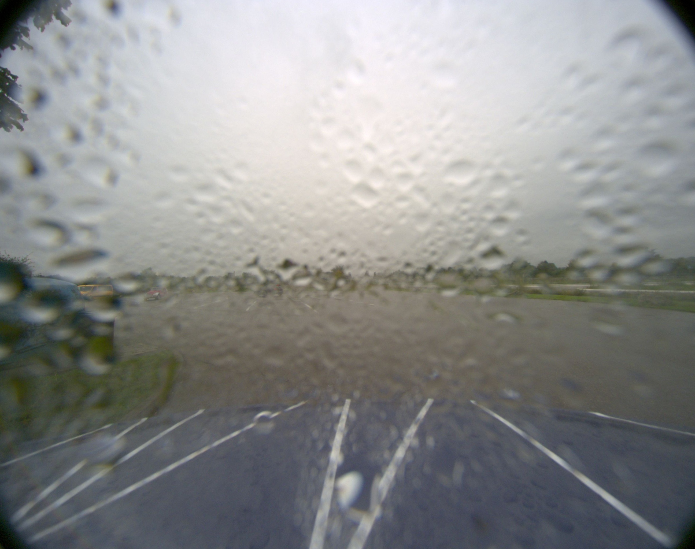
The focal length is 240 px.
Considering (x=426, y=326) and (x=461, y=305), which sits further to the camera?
(x=461, y=305)

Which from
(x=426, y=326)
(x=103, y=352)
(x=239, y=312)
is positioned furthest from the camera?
(x=239, y=312)

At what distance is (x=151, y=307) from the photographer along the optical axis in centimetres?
1824

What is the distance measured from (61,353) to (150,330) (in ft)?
15.4

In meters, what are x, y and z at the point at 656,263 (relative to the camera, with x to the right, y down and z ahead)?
(50.49, -2.31, 40.03)

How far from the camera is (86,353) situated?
14.4 feet

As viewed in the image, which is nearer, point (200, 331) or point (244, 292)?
point (200, 331)

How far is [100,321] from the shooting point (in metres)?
4.64

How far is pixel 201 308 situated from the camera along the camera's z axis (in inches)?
652

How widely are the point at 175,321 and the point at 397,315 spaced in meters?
9.94

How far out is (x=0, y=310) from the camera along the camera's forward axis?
14.0ft

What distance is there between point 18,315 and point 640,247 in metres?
67.2

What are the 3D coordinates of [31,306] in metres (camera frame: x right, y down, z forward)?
(-5.88, 0.54, 4.52)

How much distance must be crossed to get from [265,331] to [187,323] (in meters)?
4.69

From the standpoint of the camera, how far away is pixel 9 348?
4.25 m

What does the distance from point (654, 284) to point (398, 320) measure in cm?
4063

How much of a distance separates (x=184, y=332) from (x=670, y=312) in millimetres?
16778

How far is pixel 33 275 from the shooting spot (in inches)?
325

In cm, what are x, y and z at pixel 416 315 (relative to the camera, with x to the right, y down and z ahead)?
(293, 165, 1065)

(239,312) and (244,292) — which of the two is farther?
(244,292)

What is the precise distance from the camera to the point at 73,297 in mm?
5219

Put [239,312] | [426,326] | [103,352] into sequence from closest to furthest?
1. [103,352]
2. [426,326]
3. [239,312]

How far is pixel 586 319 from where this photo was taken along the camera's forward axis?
8.18 meters
